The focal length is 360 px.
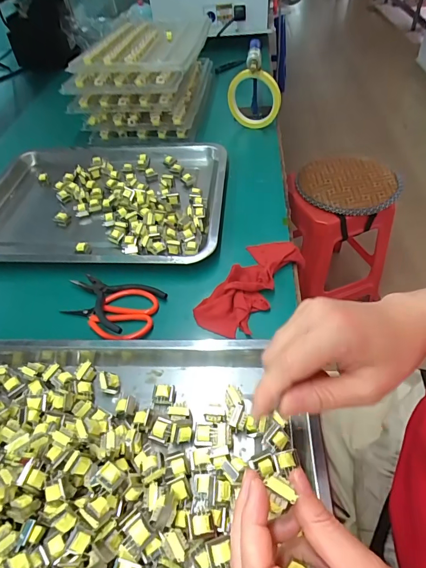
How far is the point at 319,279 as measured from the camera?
1116 mm

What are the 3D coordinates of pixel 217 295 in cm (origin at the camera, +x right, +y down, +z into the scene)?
(0.5, 1.4, 41.6)

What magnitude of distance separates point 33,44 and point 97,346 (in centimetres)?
96.4

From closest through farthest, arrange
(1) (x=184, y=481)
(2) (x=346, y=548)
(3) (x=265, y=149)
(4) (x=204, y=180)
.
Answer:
(2) (x=346, y=548)
(1) (x=184, y=481)
(4) (x=204, y=180)
(3) (x=265, y=149)

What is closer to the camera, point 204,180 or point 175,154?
point 204,180

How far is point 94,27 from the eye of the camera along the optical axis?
902mm

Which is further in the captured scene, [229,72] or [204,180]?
[229,72]

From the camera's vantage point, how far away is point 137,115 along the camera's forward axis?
647mm

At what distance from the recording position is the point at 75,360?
38.5cm

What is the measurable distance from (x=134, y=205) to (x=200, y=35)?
0.492 metres

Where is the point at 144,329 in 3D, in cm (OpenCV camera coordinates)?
(-7.8, 5.1, 40.0)

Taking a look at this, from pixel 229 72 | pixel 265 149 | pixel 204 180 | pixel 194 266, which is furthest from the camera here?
pixel 229 72

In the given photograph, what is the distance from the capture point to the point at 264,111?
0.705 meters

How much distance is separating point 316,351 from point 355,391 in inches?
1.42

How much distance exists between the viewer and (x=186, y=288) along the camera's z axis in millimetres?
436

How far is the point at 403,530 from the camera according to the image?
277 mm

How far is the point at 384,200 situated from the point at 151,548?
0.940 meters

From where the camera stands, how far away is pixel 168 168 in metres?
0.600

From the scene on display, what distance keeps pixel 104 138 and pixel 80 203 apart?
0.647ft

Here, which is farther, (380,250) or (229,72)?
(380,250)

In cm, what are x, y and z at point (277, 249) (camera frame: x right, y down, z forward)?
(8.5, -4.5, 46.9)

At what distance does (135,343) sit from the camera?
14.54 inches

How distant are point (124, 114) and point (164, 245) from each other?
12.72 inches
